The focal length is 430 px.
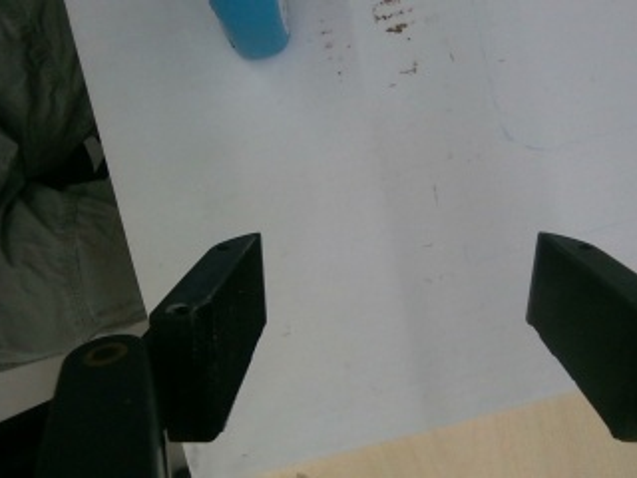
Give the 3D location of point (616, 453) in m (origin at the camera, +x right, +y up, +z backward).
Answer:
(0.253, -0.183, -0.344)

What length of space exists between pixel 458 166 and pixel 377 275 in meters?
0.106

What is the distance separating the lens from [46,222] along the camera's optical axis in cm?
45.3

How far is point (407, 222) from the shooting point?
32.9cm

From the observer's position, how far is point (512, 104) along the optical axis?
0.323 m

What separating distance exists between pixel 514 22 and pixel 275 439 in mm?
374

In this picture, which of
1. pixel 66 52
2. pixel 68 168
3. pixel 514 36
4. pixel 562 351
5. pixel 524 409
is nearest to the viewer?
pixel 562 351

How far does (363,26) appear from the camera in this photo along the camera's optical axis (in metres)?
0.326

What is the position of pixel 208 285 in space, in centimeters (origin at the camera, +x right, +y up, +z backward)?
(-2.0, -0.9, -8.1)

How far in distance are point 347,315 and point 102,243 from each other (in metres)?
0.267

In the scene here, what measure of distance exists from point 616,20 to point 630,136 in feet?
0.299

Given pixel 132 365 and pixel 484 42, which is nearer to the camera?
pixel 132 365

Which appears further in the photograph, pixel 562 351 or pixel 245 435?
pixel 245 435

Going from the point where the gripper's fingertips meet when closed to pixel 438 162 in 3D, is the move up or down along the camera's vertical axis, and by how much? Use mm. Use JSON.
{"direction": "up", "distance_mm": 68}

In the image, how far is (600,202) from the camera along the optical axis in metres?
0.322

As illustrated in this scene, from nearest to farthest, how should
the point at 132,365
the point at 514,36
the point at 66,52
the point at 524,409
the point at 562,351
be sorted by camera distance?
the point at 132,365, the point at 562,351, the point at 514,36, the point at 524,409, the point at 66,52

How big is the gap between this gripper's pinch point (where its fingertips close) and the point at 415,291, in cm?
23.0

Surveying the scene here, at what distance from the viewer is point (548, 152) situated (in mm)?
323

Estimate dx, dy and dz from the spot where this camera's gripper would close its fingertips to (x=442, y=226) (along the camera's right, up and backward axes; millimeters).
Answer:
(78, 18, -217)

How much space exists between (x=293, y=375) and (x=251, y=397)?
37 mm

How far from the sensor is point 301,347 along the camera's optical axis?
0.337 meters

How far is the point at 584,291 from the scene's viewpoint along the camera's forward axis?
3.18 inches

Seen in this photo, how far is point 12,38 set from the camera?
485mm

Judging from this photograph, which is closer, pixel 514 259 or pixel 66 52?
pixel 514 259

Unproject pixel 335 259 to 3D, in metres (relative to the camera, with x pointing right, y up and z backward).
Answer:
(0.014, -0.016, -0.333)

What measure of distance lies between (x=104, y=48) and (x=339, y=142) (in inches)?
7.43

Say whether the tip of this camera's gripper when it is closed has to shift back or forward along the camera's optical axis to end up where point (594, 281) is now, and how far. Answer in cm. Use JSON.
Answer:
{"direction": "back", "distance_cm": 3.4}
